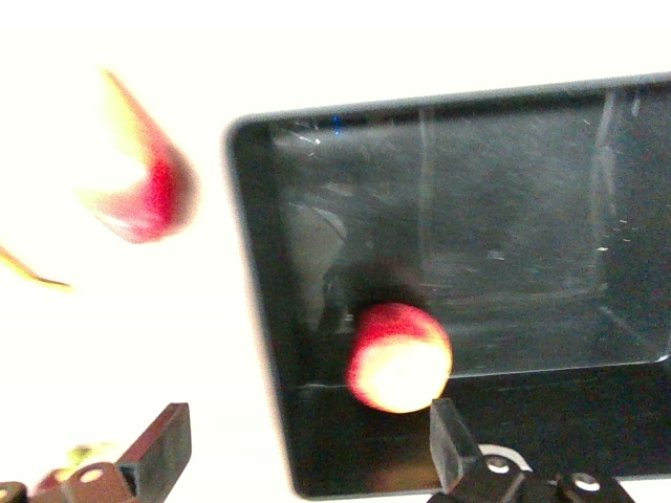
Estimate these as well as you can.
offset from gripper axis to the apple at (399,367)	Right: 5.1 cm, then down: 2.1 cm
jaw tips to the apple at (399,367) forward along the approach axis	10.5 cm
